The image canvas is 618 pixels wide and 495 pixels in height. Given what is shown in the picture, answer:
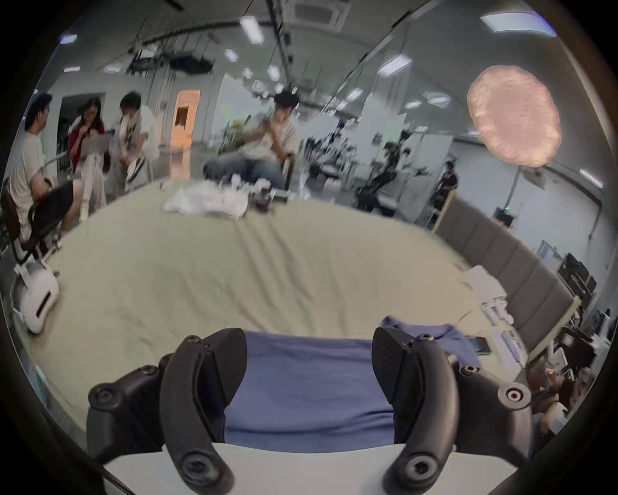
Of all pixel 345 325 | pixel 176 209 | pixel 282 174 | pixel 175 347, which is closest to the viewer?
pixel 175 347

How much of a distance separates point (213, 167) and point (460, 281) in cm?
149.4

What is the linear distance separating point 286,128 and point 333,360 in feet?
5.399

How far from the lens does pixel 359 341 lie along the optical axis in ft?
1.075

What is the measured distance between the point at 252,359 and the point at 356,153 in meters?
4.385

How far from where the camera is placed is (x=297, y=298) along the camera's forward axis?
0.393 metres

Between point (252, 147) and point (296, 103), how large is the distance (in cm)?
52.8

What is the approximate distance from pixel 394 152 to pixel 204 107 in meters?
6.646

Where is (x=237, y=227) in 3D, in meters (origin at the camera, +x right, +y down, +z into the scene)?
(-0.240, -0.069, 0.577)

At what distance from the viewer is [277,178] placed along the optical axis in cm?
114.9

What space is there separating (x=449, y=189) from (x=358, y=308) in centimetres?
446.6

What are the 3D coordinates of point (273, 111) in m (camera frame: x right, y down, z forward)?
(-0.304, -1.139, 1.238)

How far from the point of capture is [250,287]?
38.3 centimetres

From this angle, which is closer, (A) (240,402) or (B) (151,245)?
(A) (240,402)

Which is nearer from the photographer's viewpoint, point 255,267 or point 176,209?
point 255,267

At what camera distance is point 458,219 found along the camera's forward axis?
3.296 feet

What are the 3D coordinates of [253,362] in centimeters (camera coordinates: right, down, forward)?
(-8.9, 18.4, 24.7)

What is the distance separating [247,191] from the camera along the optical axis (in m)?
0.776

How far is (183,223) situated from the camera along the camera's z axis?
20.23 inches

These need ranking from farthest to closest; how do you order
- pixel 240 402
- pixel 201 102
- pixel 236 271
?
pixel 201 102 > pixel 236 271 > pixel 240 402

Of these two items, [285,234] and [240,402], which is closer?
[240,402]

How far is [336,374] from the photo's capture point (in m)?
0.261

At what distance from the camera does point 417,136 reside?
114.40 inches
